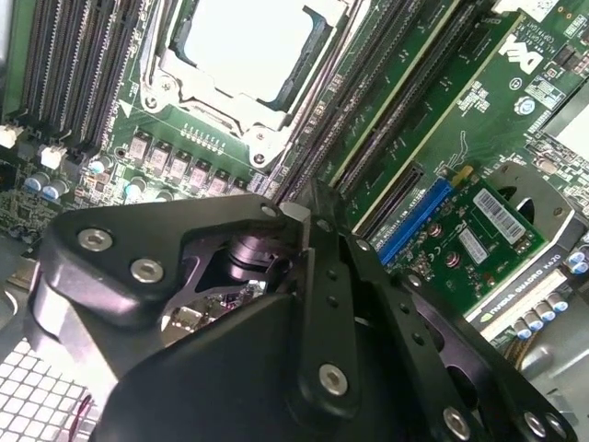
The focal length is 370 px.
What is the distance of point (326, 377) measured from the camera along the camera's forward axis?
65 mm

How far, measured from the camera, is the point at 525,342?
232mm

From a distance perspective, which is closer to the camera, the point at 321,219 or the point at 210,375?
the point at 210,375

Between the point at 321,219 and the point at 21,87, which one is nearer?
the point at 321,219

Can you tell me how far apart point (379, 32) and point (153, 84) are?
10.0cm

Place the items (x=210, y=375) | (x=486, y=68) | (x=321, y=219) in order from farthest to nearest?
(x=486, y=68), (x=321, y=219), (x=210, y=375)

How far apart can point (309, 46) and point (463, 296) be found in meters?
0.12

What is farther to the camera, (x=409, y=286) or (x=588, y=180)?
(x=588, y=180)

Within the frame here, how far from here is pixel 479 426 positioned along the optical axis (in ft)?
0.22

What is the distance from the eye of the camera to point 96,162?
0.18 metres

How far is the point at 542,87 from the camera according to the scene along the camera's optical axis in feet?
0.52

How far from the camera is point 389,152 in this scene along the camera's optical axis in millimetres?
169

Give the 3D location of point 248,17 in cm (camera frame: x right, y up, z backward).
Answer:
(-1.7, 7.9, -14.3)

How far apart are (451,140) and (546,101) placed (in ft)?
0.14

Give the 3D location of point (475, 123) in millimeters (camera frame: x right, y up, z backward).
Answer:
(85, 44, -169)

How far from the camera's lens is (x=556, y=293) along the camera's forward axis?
0.21 metres

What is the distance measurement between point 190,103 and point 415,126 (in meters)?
0.10

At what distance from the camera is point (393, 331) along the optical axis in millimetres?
87

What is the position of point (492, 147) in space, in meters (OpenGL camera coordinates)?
(0.096, 0.034, -0.174)

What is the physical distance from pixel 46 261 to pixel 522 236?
5.49 inches

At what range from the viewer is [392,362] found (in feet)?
0.27

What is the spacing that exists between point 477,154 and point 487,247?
0.191 feet

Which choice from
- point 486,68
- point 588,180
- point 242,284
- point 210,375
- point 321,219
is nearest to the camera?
point 210,375
